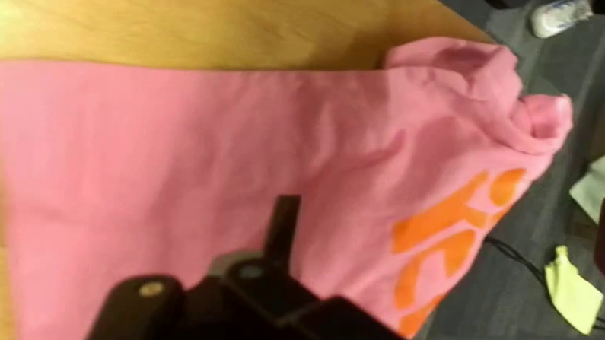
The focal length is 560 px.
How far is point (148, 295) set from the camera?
0.353 feet

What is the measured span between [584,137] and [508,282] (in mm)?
505

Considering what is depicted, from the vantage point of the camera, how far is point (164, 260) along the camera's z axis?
29.2cm

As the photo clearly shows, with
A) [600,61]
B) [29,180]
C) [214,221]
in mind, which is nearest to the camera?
[29,180]

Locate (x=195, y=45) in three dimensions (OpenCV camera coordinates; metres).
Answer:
(-0.054, -0.064, 0.286)

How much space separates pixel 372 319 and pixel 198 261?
21.8 centimetres

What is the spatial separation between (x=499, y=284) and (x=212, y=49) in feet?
4.72

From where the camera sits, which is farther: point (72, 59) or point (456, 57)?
point (456, 57)

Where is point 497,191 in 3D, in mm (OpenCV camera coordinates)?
(111, 12, 312)

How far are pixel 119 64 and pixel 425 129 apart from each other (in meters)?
0.16

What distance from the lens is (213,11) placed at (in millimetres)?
287

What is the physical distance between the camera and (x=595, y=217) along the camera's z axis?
61.35 inches

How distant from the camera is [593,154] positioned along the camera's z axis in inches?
64.35

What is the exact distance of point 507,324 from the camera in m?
1.58

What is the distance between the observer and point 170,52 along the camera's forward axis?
11.08 inches

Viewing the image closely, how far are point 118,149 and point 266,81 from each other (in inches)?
3.28

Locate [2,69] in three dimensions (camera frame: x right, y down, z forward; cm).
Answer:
(-12.8, -4.3, 24.8)

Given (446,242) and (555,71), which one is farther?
(555,71)

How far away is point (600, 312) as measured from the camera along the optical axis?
5.689ft

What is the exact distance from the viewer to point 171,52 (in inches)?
11.08

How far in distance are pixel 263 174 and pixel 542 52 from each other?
1443 millimetres

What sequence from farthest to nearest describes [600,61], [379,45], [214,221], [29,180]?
[600,61], [379,45], [214,221], [29,180]

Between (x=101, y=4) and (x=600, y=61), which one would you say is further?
(x=600, y=61)
